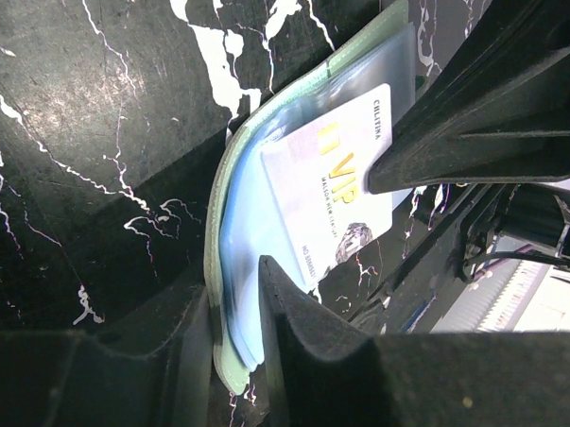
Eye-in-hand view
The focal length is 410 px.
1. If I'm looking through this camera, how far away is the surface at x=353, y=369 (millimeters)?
About 42 millimeters.
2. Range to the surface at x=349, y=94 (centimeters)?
About 17.3 centimeters.
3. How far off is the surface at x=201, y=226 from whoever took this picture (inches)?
About 5.6 inches.
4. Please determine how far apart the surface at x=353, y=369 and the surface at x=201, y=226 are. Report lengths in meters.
About 0.106 meters.
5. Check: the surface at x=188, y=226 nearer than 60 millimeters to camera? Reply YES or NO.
NO.
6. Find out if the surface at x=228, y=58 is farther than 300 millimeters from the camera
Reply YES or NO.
NO.
